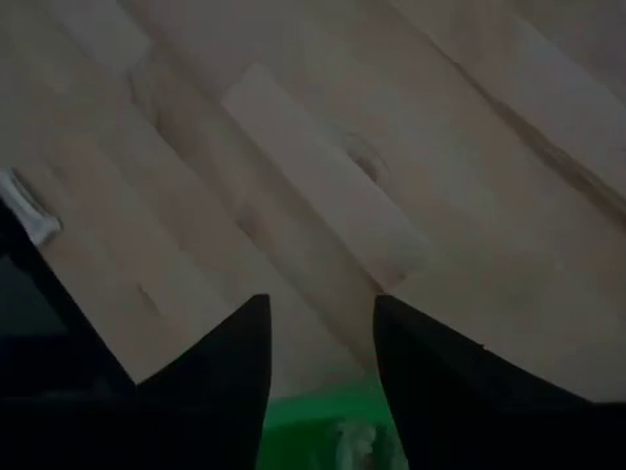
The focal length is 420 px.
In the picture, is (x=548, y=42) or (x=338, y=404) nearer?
(x=338, y=404)

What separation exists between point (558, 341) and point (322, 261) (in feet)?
0.508

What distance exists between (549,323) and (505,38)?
183 mm

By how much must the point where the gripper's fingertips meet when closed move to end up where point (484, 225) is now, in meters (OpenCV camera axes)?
(0.106, -0.026, 0.170)

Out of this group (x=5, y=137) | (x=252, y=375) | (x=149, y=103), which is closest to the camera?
(x=252, y=375)

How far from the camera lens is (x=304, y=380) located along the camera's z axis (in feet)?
0.984

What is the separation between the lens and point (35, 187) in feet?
1.154

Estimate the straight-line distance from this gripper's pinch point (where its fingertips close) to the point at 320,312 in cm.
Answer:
19.3

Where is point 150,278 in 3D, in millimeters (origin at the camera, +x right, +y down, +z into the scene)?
(-128, 35, 327)

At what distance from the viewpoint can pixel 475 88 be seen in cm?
28.4

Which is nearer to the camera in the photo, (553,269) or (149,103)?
(553,269)

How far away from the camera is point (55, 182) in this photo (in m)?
0.348

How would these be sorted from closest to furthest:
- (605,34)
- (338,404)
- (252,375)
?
(252,375) → (338,404) → (605,34)

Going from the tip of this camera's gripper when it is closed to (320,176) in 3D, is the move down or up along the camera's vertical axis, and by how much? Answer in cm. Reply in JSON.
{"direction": "up", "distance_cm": 6.0}

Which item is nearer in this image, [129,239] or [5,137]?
[129,239]

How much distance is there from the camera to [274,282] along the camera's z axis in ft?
1.006

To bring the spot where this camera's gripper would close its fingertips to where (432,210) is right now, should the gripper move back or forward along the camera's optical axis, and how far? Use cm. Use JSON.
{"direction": "forward", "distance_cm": 17.7}

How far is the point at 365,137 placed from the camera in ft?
0.974

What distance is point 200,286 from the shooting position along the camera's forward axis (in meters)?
0.318

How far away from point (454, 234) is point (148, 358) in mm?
246

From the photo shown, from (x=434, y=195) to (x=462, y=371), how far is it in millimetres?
232

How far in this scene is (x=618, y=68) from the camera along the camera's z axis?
0.268 m

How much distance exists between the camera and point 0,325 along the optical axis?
0.353 metres

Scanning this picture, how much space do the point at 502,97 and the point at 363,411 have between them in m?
0.221

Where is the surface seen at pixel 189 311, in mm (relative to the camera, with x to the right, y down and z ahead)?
(-95, 59, 320)

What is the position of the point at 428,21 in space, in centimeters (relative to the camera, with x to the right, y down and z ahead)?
(7.7, -14.3, 29.1)

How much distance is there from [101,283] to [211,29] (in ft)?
0.723
